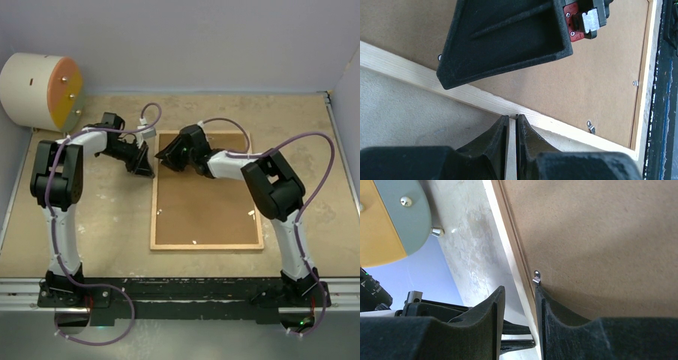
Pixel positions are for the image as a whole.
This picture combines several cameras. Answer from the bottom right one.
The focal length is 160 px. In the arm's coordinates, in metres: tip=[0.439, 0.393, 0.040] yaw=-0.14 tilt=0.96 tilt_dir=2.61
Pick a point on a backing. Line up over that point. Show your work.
Backing: pixel (603, 236)
Where the gripper would land: (531, 284)
Gap right in the image ≈ 0.053 m
Gap up in the image ≈ 0.062 m
Image right, in the arm's axes = (cos(yaw), sin(yaw)) = (cos(-0.14), sin(-0.14)) = (0.990, -0.140)
Image up, in the arm's axes = (-sin(yaw), cos(yaw)) = (0.140, 0.990)
Move = gap right × image right + gap up × image up = 0.053 × (0.990, -0.140) + 0.062 × (0.140, 0.990) = (0.061, 0.054) m
New position = tip + move = (0.439, 0.393) + (0.061, 0.054) = (0.500, 0.447) m
Distance to move = √(0.061² + 0.054²) = 0.081 m
Lined up to begin with (within 0.02 m)? 0.081 ≥ 0.02, so no
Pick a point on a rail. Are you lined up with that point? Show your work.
Rail: pixel (510, 247)
Where the gripper would land: (531, 284)
Gap right in the image ≈ -0.025 m
Gap up in the image ≈ 0.031 m
Image right, in the arm's axes = (cos(yaw), sin(yaw)) = (cos(-0.14), sin(-0.14)) = (0.990, -0.140)
Image up, in the arm's axes = (-sin(yaw), cos(yaw)) = (0.140, 0.990)
Move = gap right × image right + gap up × image up = -0.025 × (0.990, -0.140) + 0.031 × (0.140, 0.990) = (-0.020, 0.034) m
New position = tip + move = (0.439, 0.393) + (-0.020, 0.034) = (0.419, 0.427) m
Distance to move = √((-0.020)² + 0.034²) = 0.039 m
Lined up (within 0.02 m)? 0.039 ≥ 0.02, so no
